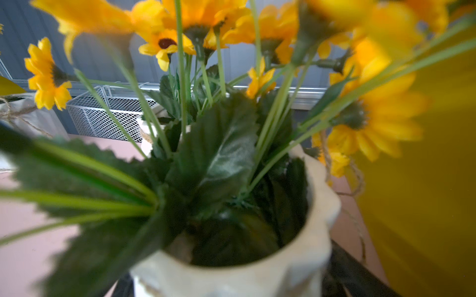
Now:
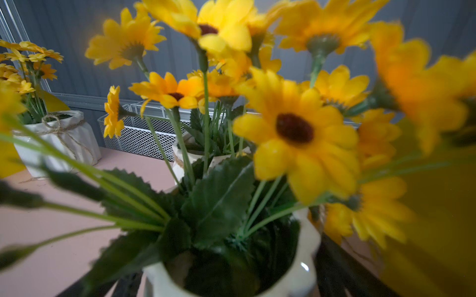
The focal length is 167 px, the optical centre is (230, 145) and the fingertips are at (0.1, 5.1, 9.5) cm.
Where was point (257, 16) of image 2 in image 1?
out of view
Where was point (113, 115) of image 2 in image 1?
[43, 77]
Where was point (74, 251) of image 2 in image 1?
[32, 252]
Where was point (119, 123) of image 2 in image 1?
[60, 90]
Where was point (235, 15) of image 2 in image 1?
out of view
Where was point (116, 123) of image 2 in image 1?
[55, 90]
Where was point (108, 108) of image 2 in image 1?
[31, 65]
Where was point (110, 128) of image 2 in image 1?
[44, 95]
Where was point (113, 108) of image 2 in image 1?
[41, 67]
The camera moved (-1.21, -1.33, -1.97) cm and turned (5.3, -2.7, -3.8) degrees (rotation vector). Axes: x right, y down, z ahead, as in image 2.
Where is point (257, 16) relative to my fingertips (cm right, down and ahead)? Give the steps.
Match in image 1: out of view, so can't triangulate
Depth ~ 8.0 cm
Right of the camera ~ 1.3 cm
Down from the camera ~ -5.8 cm
From the fingertips = (right, down, depth) - fingertips = (1.3, -5.8, 8.0) - (0.1, 5.1, 9.5) = (1.2, -10.9, -1.5) cm
Between the fingers? no
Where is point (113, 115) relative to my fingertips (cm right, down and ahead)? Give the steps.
Match in image 1: (43, 77)
Lens distortion: small
Without the rotation = (43, 77) rotated by (-5.3, 2.7, 3.8) degrees = (70, 86)
Shift in x = 70 - 113 = -43 px
Pixels from centre = 70 - 230 = -160 px
Depth = (focal length * move right - pixels from centre * move ahead) / shift = (167 * (-1.21) - (-160) * (-1.97)) / (-43) = (-202.07 - 315.2) / (-43) = -517.27 / (-43) = 12.0 cm
Right of the camera ~ -8.4 cm
Down from the camera ~ -2.0 cm
From the fingertips = (right, down, depth) - fingertips = (-8.4, -2.0, 12.0) - (0.1, 5.1, 9.5) = (-8.5, -7.1, 2.5) cm
Between the fingers? no
